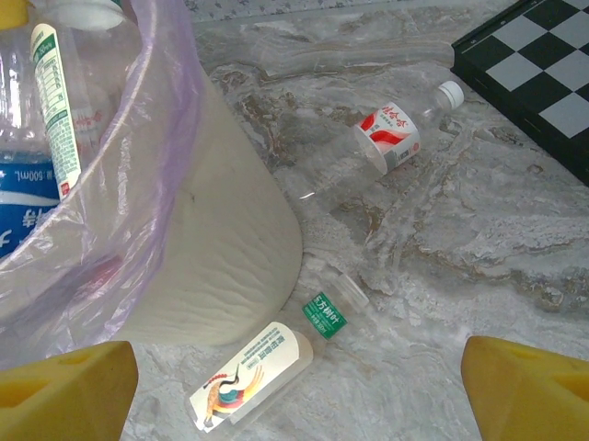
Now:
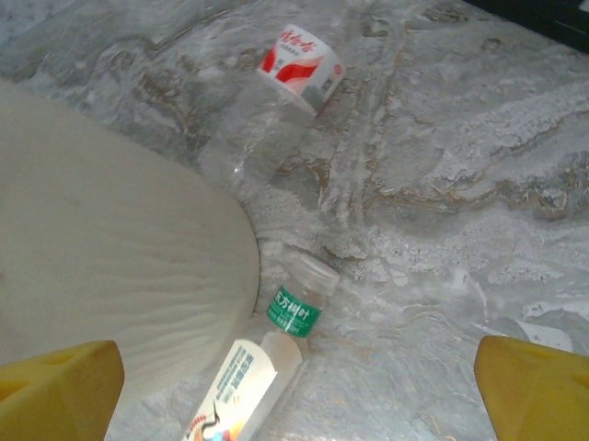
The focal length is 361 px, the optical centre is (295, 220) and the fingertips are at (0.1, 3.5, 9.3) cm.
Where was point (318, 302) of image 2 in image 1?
[348, 314]
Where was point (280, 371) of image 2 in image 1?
[301, 358]
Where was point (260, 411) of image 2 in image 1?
[271, 387]
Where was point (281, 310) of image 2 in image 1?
[317, 310]
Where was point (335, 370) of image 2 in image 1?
[338, 378]
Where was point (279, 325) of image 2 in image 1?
[311, 321]
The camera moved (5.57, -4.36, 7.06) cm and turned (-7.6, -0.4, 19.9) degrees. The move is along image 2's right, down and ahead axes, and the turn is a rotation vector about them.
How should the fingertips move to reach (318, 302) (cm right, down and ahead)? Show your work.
In image 1: (348, 314)
Lens distortion: small
Corrected for the turn = (348, 314) rotated by (7.6, 0.4, -19.9) degrees = (370, 242)
Parallax in y = 242 - 302 = -60 px
Pixels from centre = 242 - 220 = 22 px
Depth = (focal length * move down - pixels from centre * move ahead) / parallax = (361 * (-4.36) - 22 * 7.06) / (-60) = (-1573.96 - 155.32) / (-60) = -1729.28 / (-60) = 28.8 cm
Right of the camera = (x - centre x) * depth / focal length = (318 - 295) * 28.8 / 361 = 1.8 cm
Down from the camera = (y - centre y) * depth / focal length = (302 - 220) * 28.8 / 361 = 6.5 cm
Offset = (right, down, depth) - fingertips = (1.8, 6.5, 28.8) - (0.1, 3.5, 9.3) = (1.7, 3.0, 19.5) cm
Would closing now pinch that exact spot? no
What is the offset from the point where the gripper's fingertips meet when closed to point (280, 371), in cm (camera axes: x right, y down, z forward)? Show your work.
In image 1: (301, 358)
Lens distortion: small
Corrected for the turn = (301, 358) rotated by (7.6, 0.4, -19.9) degrees = (340, 296)
Parallax in y = 296 - 371 = -75 px
Pixels from centre = 296 - 220 = 76 px
Depth = (focal length * move down - pixels from centre * move ahead) / parallax = (361 * (-4.36) - 76 * 7.06) / (-75) = (-1573.96 - 536.56) / (-75) = -2110.52 / (-75) = 28.1 cm
Right of the camera = (x - centre x) * depth / focal length = (280 - 295) * 28.1 / 361 = -1.2 cm
Down from the camera = (y - centre y) * depth / focal length = (371 - 220) * 28.1 / 361 = 11.8 cm
Offset = (right, down, depth) - fingertips = (-1.2, 11.8, 28.1) - (0.1, 3.5, 9.3) = (-1.3, 8.3, 18.8) cm
Would closing now pinch that exact spot? no
